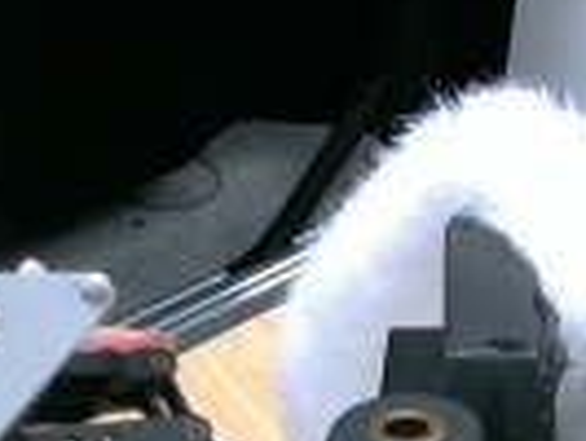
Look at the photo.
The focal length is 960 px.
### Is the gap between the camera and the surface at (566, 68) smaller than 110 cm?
no

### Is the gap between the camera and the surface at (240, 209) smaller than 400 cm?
yes

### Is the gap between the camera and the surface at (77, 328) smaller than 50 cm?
yes

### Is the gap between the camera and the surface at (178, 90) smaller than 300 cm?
yes

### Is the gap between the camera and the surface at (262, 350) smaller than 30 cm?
no

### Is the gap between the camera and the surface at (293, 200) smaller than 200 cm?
yes

